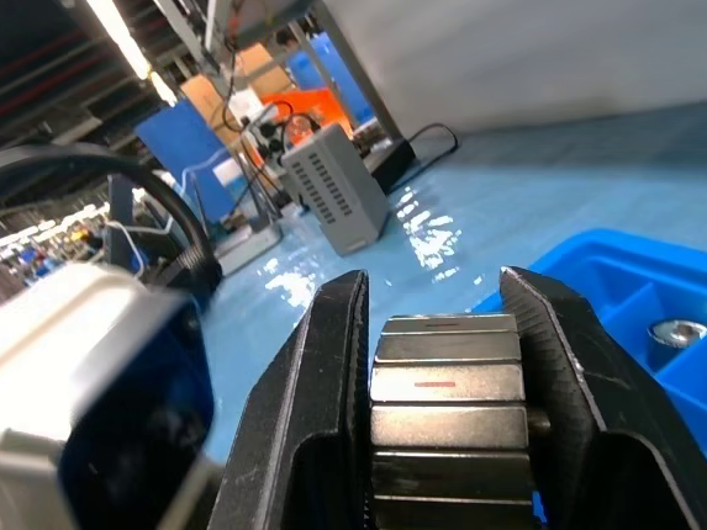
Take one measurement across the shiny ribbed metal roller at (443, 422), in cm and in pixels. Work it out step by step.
True size ≈ 2.2 cm
Opposite edges: (372, 424), (528, 421)
Size in pixels = √((528 - 372)² + (424 - 421)²) = 156 px
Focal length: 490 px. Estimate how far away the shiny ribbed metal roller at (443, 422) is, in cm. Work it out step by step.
Depth = focal length · true size / size in pixels = 490 · 2.2 / 156 = 6.9 cm
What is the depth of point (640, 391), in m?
0.063
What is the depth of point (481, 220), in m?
0.583
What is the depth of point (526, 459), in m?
0.066
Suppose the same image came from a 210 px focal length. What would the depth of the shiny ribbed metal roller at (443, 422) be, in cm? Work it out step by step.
Depth = focal length · true size / size in pixels = 210 · 2.2 / 156 = 3.0 cm
